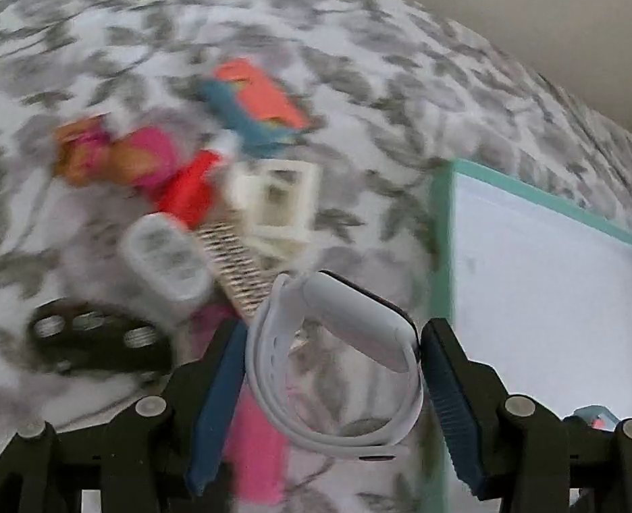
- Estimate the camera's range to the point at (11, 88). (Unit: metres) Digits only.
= 0.21
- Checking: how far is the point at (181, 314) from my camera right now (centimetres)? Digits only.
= 20
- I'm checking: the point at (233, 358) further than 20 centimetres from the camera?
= no
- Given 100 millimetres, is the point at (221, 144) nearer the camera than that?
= no
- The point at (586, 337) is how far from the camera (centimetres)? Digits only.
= 28
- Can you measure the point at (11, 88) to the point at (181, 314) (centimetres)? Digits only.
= 20
